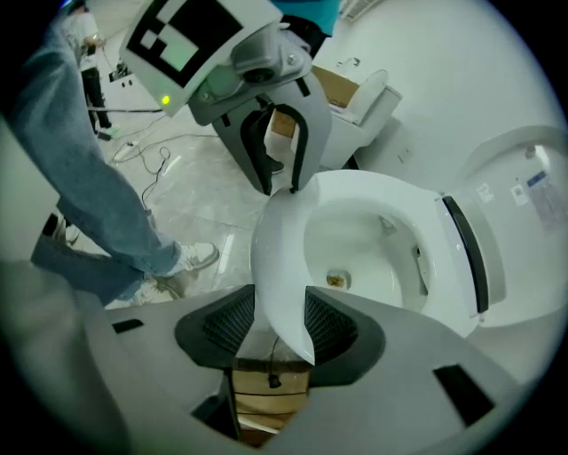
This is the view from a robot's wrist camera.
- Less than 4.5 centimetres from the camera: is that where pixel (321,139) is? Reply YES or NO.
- NO.
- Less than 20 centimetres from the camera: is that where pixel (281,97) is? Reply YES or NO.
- YES.
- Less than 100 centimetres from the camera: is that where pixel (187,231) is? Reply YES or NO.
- YES.
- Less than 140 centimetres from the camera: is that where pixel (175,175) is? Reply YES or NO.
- YES.
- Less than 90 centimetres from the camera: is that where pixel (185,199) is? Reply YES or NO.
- YES.
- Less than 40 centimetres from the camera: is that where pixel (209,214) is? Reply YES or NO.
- NO.
